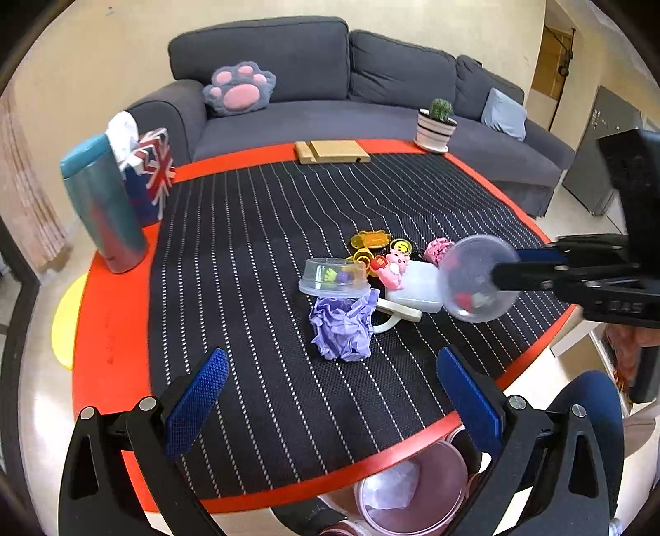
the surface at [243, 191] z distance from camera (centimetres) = 33.9
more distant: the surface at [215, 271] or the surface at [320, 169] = surface at [320, 169]
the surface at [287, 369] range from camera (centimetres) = 18.7
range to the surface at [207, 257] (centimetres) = 24.4
